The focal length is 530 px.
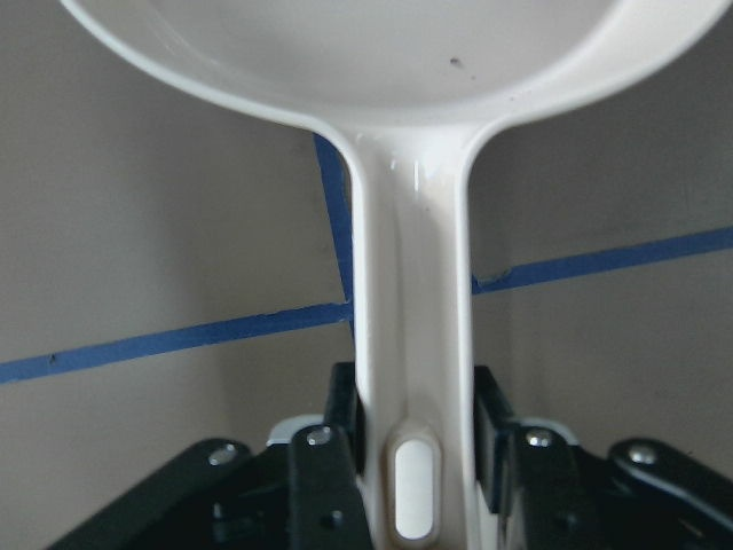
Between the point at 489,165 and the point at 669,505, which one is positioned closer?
the point at 669,505

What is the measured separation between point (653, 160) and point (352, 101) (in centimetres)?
13.8

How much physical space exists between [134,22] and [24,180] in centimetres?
10.5

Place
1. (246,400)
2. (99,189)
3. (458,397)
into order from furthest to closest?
(246,400) → (99,189) → (458,397)

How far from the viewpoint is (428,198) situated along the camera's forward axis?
148 mm

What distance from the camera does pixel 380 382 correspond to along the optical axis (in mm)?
144

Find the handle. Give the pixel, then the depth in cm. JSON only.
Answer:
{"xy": [412, 345], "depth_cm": 14.9}

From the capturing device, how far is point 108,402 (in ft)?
0.77

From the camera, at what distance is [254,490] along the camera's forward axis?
0.10m

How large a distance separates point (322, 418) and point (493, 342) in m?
0.14

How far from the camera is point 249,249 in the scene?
0.23 meters

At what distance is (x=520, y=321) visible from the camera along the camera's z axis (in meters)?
0.24

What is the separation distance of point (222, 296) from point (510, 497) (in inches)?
6.32

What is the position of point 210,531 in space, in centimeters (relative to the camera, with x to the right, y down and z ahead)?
(-3.0, 4.7, 9.7)

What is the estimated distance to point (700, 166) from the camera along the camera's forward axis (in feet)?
0.75

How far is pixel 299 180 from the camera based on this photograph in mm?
220

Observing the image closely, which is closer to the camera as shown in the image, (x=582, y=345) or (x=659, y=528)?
(x=659, y=528)

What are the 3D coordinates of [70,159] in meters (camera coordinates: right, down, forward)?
(-0.121, -0.046, 0.213)
